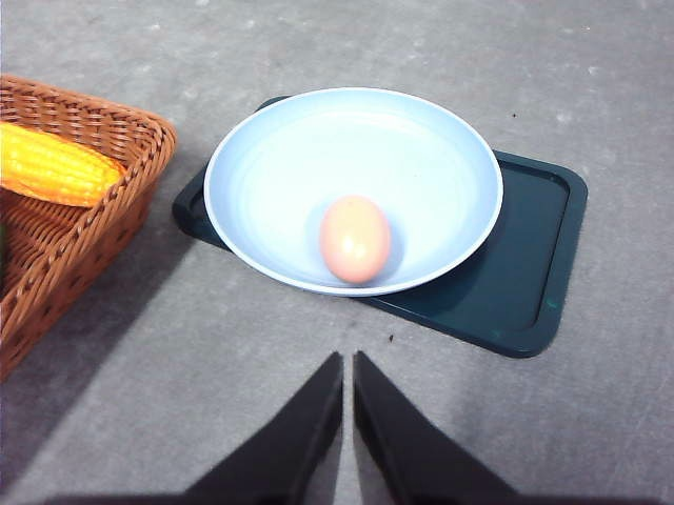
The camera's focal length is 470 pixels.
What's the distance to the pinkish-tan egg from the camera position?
275 mm
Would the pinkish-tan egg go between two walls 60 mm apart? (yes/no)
yes
